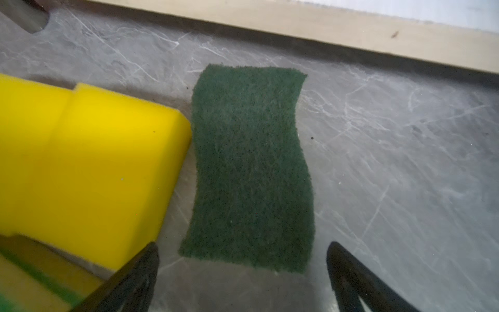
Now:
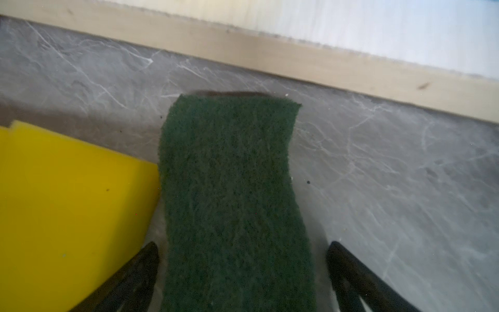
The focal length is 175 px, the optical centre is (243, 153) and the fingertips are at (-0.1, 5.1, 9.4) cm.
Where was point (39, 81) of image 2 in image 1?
[84, 61]
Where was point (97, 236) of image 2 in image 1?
[147, 165]
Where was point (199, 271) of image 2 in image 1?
[221, 195]
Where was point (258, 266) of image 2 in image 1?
[268, 195]
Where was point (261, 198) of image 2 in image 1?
[273, 144]
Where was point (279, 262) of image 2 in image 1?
[285, 192]
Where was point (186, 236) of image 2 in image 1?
[212, 170]
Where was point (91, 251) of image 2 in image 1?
[143, 175]
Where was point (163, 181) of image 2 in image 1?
[194, 128]
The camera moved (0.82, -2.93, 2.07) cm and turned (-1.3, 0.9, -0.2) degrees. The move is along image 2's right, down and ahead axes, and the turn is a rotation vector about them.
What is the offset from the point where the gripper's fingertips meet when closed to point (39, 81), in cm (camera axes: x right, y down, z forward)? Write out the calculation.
In image 1: (84, 61)
Lens distortion: small
Without the rotation = (84, 61) rotated by (1.3, -0.9, 0.2) degrees = (77, 54)
Shift in x = 77 - 39 = 38 px
Pixels from centre = 77 - 243 = -166 px
Depth = (focal length * move right - pixels from centre * move ahead) / shift = (175 * 0.82 - (-166) * 2.07) / 38 = (143.5 - (-343.62)) / 38 = 487.12 / 38 = 12.8 cm
Right of the camera: about -15.0 cm
Down from the camera: about -4.9 cm
Offset = (right, down, depth) - fingertips = (-15.0, -4.9, 12.8) - (-0.1, 5.1, 9.4) = (-14.9, -10.0, 3.4) cm
Is that point where the fingertips would close? no
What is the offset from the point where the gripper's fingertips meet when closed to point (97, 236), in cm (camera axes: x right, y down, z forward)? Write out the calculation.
In image 1: (147, 165)
Lens distortion: small
Without the rotation = (147, 165) rotated by (1.3, -0.9, 0.2) degrees = (143, 161)
Shift in y = 161 - 236 = -75 px
Pixels from centre = 161 - 153 = 8 px
Depth = (focal length * move down - pixels from centre * move ahead) / shift = (175 * (-2.93) - 8 * 2.07) / (-75) = (-512.75 - 16.56) / (-75) = -529.31 / (-75) = 7.1 cm
Right of the camera: about -5.9 cm
Down from the camera: about 3.2 cm
Offset = (right, down, depth) - fingertips = (-5.9, 3.2, 7.1) - (-0.1, 5.1, 9.4) = (-5.8, -1.9, -2.3) cm
Is that point where the fingertips would close? no
